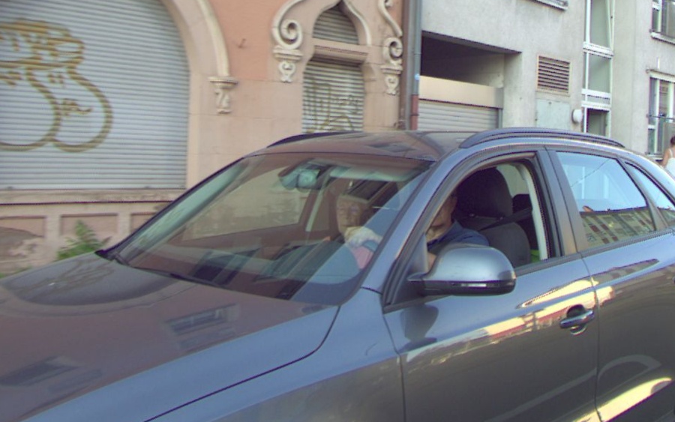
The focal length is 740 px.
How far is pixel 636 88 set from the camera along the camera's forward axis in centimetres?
1658

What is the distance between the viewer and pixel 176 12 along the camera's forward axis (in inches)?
335

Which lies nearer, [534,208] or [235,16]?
[534,208]

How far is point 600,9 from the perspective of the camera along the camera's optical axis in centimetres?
1702

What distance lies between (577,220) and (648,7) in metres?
14.7

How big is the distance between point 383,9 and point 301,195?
26.9ft

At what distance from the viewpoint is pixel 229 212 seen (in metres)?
3.34

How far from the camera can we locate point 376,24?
10.5m

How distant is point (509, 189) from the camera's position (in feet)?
10.4

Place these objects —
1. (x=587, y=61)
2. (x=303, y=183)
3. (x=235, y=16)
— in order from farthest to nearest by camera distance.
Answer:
(x=587, y=61) → (x=235, y=16) → (x=303, y=183)

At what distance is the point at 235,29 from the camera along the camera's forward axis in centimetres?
891

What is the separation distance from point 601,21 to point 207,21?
452 inches

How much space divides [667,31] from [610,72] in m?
2.08

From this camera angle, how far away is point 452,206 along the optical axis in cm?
306

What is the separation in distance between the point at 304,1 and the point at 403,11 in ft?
6.22

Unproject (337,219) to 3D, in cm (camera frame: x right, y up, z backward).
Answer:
(0, -4, -391)

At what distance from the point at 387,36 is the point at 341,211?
7076 millimetres

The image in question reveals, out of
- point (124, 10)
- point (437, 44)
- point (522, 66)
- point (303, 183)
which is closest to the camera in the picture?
point (303, 183)

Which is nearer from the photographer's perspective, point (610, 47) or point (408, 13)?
point (408, 13)

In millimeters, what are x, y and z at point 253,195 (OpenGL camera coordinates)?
(-388, 70, -3412)

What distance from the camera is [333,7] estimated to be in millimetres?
10309

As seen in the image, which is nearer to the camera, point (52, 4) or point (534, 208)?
point (534, 208)

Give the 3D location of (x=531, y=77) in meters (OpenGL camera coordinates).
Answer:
(3.49, 2.33, -13.50)
